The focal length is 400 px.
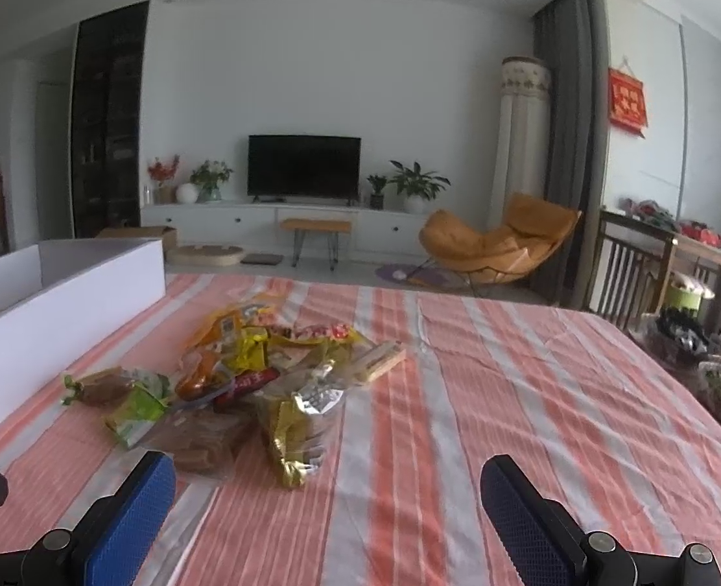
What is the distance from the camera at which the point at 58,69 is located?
9.345ft

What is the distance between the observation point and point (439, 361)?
45.2cm

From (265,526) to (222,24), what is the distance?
347.3 cm

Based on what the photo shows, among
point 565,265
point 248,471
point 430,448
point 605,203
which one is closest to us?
point 248,471

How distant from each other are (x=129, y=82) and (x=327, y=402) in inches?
135.11

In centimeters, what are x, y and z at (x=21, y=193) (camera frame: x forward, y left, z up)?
(293.1, 340.9, 118.3)

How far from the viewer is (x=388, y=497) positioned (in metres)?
0.248

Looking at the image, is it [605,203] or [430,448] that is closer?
[430,448]

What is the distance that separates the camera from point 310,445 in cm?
25.1

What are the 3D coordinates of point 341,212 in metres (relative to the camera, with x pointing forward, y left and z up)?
(2.816, 0.130, 0.576)

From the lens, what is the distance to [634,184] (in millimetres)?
1997

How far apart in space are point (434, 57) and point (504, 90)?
584 mm

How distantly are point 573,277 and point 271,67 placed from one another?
2.597 meters

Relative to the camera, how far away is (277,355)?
389mm

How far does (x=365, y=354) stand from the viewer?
0.420 metres

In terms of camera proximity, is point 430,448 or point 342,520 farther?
point 430,448

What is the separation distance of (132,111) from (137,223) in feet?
3.136

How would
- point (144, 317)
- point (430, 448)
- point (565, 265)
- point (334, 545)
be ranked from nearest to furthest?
point (334, 545) < point (430, 448) < point (144, 317) < point (565, 265)

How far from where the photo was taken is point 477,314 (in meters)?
0.621

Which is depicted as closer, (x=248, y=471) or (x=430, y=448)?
(x=248, y=471)

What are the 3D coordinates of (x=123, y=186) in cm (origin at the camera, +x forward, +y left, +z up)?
(281.9, 191.6, 94.7)

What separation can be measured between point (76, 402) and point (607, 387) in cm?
58.8

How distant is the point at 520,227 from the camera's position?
2231mm
